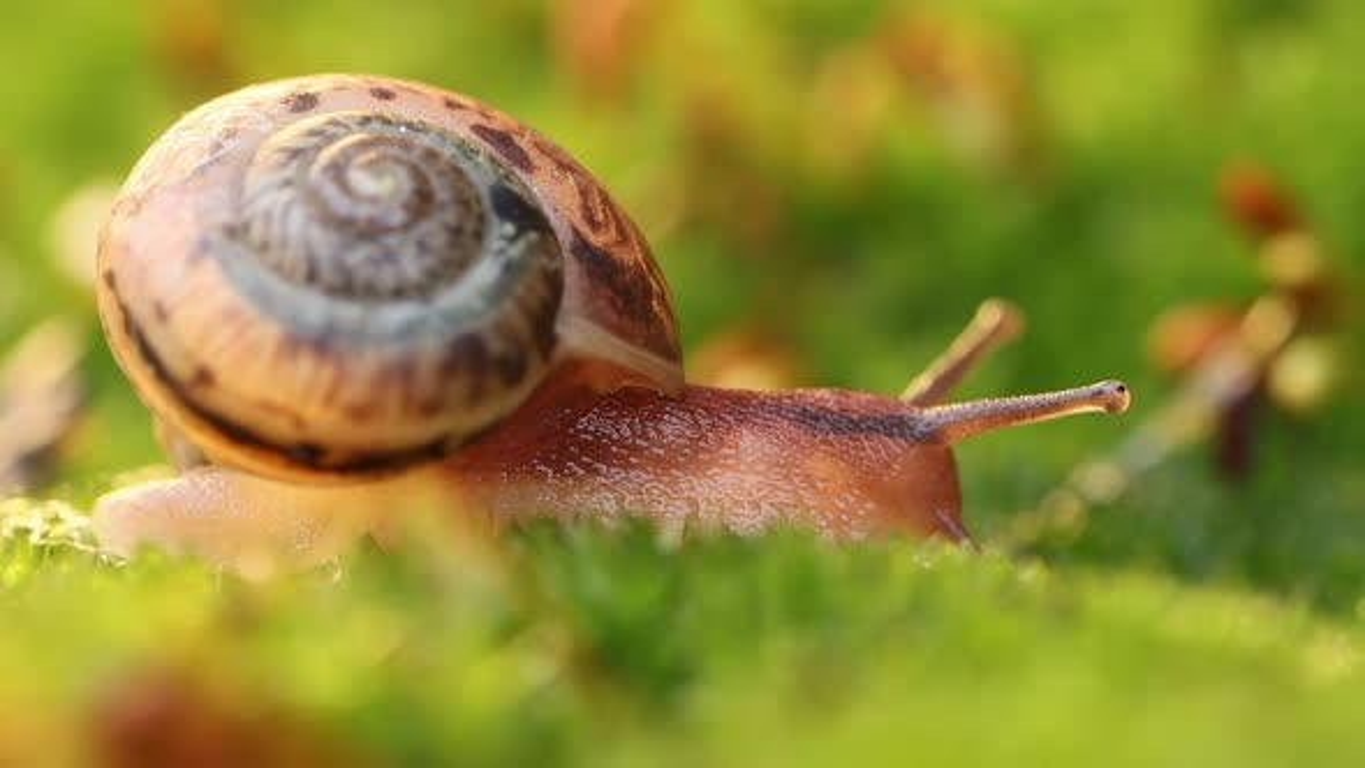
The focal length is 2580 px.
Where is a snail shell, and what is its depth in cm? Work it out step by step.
Pixel: (364, 276)
Edge pixels: (100, 281), (660, 276)
Size in pixels = √((660 − 100)² + (281 − 276)²) = 560 px
Physical size ≈ 1.8 cm
Depth = focal length × physical size ÷ size in pixels = 2580 × 1.8 ÷ 560 = 8.3 cm
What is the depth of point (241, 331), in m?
0.082
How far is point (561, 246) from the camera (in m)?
0.086
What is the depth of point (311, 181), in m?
0.082
